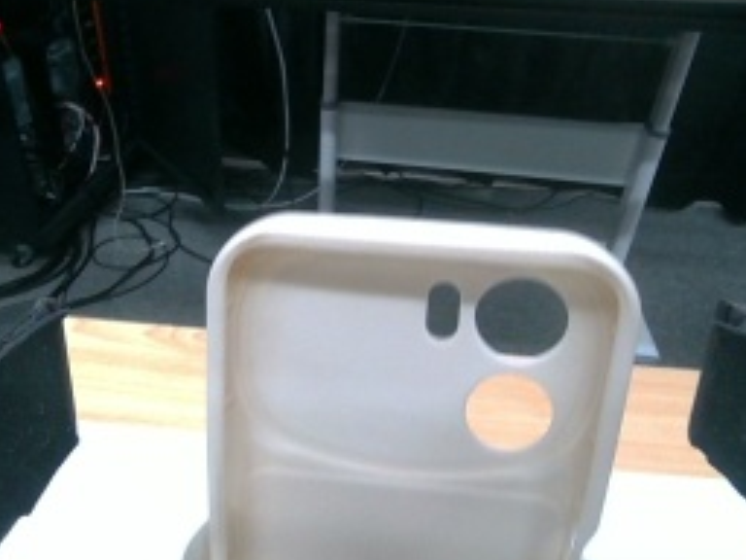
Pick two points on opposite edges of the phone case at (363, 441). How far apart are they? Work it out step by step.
Real size ≈ 8.4 cm
Edges: (209, 430), (613, 459)
Size in pixels = √((613 − 209)² + (459 − 430)²) = 405 px
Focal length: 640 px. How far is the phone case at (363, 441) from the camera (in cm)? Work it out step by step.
Depth = focal length × real size ÷ size in pixels = 640 × 8.4 ÷ 405 = 13.3 cm
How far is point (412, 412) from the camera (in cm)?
13.6
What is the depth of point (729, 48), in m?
1.68
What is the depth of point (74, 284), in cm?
159.6
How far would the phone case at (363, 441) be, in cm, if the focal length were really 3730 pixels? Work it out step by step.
Depth = focal length × real size ÷ size in pixels = 3730 × 8.4 ÷ 405 = 77.4 cm
